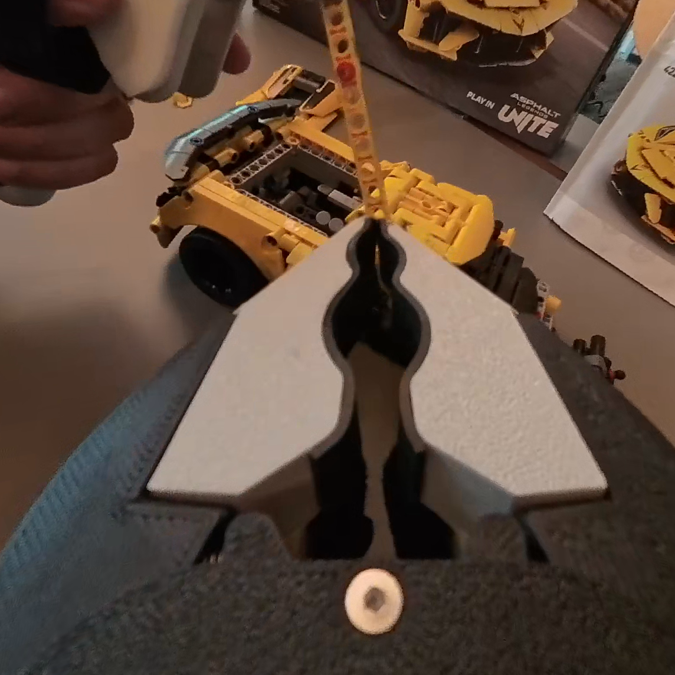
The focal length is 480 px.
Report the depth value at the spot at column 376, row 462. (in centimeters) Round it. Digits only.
22

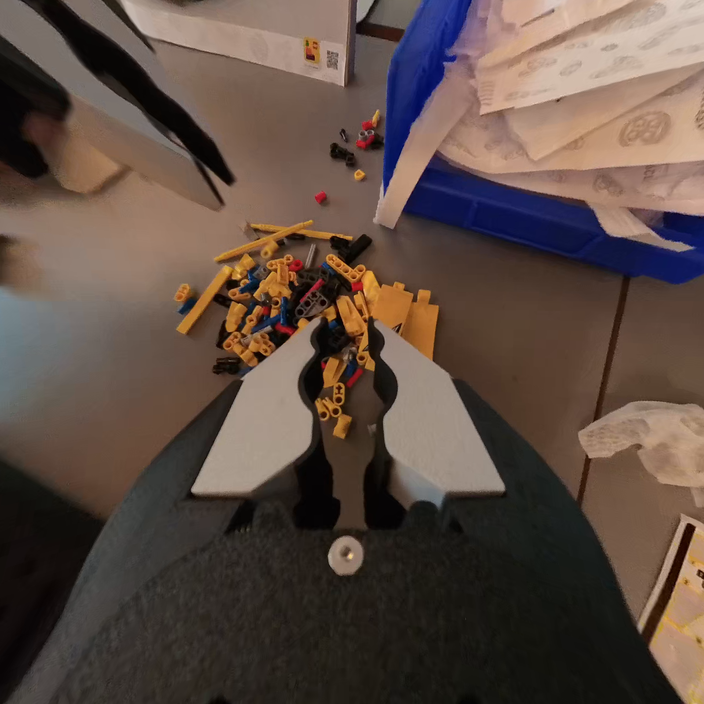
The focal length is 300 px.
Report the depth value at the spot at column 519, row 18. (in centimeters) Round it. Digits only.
19

